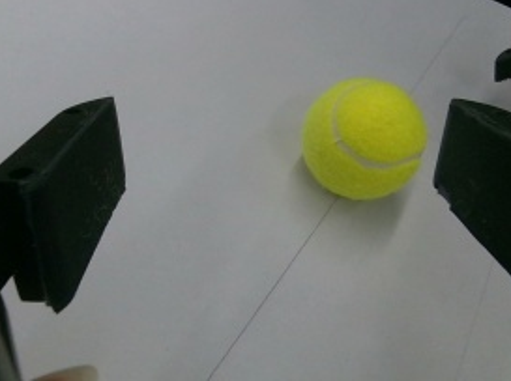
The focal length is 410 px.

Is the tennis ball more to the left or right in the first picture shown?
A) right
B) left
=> A
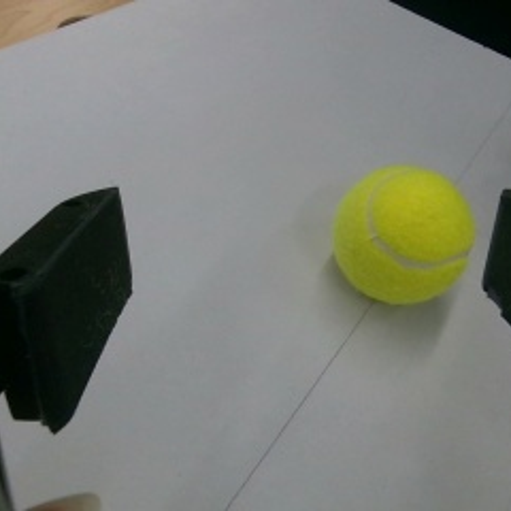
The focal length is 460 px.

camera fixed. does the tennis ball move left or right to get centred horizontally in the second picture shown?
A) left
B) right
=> A
